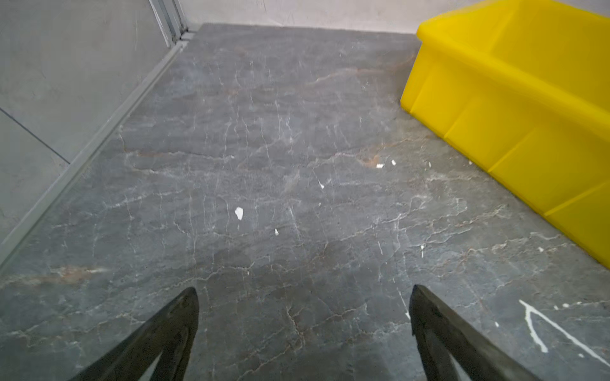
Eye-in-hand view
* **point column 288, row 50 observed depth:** 0.332 m.
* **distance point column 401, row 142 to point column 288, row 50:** 0.227 m.
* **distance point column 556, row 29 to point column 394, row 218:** 0.271 m.
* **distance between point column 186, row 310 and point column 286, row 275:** 0.072 m.
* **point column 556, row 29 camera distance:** 0.226 m.
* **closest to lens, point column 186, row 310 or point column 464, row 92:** Point column 186, row 310.
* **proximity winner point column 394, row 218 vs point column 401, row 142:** Point column 394, row 218.
